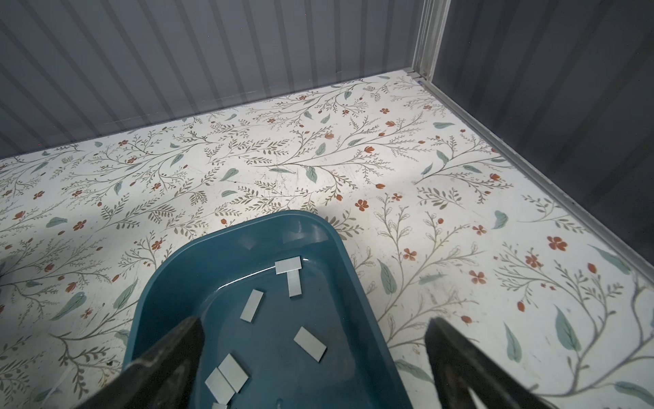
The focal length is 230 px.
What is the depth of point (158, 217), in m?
0.319
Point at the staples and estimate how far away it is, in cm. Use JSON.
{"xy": [309, 343], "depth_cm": 19.5}
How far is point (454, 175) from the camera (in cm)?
30.4
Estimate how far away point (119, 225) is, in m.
0.319
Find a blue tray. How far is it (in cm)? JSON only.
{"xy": [262, 240], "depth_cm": 22.3}
